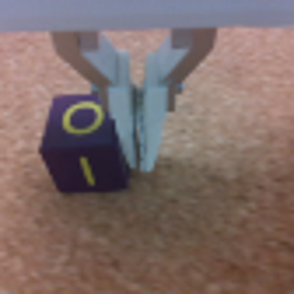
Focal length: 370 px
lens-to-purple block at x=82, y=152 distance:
0.168 m.
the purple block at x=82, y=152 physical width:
0.032 m.
